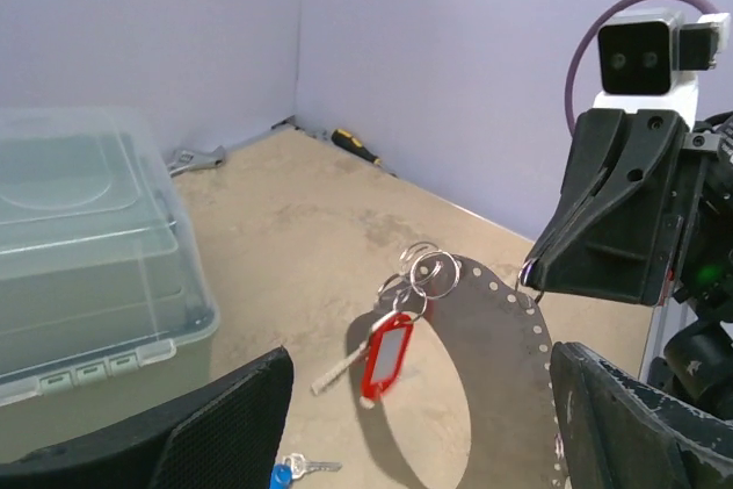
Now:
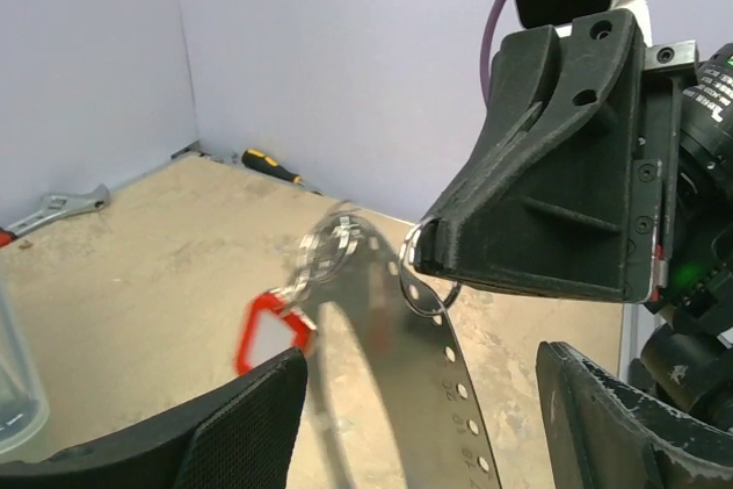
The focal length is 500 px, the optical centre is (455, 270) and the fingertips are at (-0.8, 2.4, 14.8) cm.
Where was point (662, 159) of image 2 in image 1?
[683, 215]
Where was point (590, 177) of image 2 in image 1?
[632, 222]
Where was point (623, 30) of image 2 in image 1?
[669, 128]
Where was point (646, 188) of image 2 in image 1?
[668, 234]
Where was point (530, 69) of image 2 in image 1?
[603, 139]
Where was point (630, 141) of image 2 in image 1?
[663, 200]
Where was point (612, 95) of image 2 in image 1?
[655, 171]
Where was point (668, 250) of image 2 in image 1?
[678, 272]
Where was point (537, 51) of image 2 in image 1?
[610, 126]
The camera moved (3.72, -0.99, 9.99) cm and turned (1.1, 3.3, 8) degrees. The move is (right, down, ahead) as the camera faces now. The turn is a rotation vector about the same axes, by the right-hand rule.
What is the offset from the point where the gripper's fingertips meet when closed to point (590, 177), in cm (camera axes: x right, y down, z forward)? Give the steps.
Match in image 1: (632, 222)
Lens distortion: too large to triangulate
Estimated depth: about 16.5 cm
Right of the camera = (x - centre x) * depth / focal length = (590 - 455) * 16.5 / 500 = 4.5 cm
Down from the camera = (y - centre y) * depth / focal length = (177 - 270) * 16.5 / 500 = -3.1 cm
Offset = (right, down, depth) - fingertips = (4.5, -3.1, 16.5) - (-0.8, 2.4, 14.8) = (5.3, -5.5, 1.7) cm
Between the fingers? no
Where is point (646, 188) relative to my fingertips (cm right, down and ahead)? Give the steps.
Match in image 1: (668, 234)
Lens distortion: too large to triangulate
Estimated depth: about 17.0 cm
Right of the camera = (x - centre x) * depth / focal length = (646 - 455) * 17.0 / 500 = 6.5 cm
Down from the camera = (y - centre y) * depth / focal length = (188 - 270) * 17.0 / 500 = -2.8 cm
Offset = (right, down, depth) - fingertips = (6.5, -2.8, 17.0) - (-0.8, 2.4, 14.8) = (7.3, -5.2, 2.2) cm
Between the fingers? no
